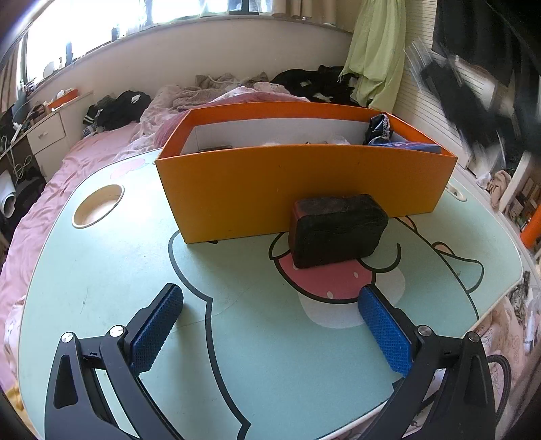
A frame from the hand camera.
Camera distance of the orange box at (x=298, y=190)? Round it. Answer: 12 centimeters
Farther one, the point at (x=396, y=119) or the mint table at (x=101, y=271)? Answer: the point at (x=396, y=119)
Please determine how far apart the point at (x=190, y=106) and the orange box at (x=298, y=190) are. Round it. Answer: 96 centimeters
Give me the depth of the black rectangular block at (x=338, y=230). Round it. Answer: 11 centimeters
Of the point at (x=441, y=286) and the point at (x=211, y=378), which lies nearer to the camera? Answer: the point at (x=211, y=378)
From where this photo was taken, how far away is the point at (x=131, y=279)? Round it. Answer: 12 centimeters
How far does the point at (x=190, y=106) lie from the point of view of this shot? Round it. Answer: 81 centimeters
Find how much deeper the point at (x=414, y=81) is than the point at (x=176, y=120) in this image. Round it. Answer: 30 centimeters
